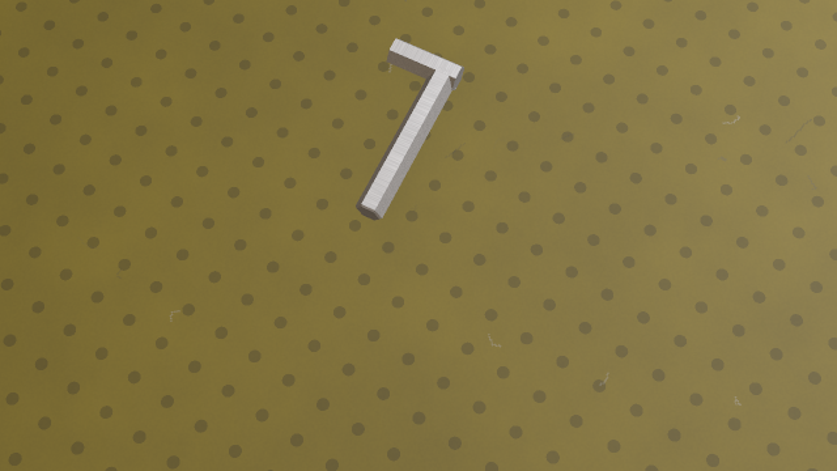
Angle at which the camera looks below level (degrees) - 69 deg
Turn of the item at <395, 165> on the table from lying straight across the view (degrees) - 64 deg
